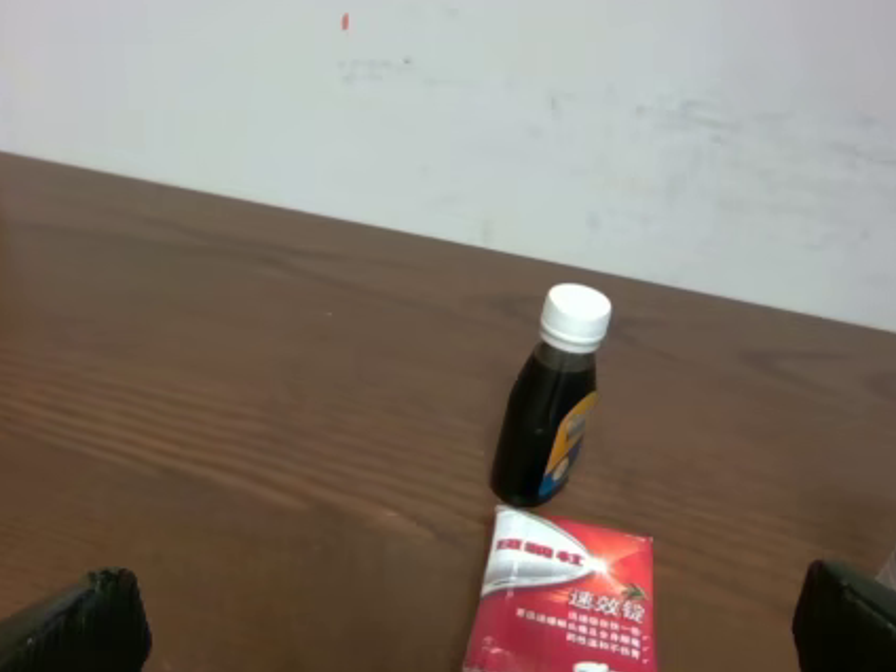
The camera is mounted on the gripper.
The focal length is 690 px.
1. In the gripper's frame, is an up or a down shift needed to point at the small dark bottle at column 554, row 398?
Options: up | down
down
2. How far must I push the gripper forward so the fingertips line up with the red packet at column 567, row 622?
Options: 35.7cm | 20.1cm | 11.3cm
11.3cm
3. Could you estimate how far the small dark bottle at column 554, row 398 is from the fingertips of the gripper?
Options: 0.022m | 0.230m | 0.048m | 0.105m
0.230m
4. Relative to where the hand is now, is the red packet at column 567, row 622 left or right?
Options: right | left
right
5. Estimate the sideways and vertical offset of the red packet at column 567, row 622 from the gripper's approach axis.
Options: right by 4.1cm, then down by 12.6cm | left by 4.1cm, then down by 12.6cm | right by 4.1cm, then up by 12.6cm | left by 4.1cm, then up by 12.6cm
right by 4.1cm, then down by 12.6cm
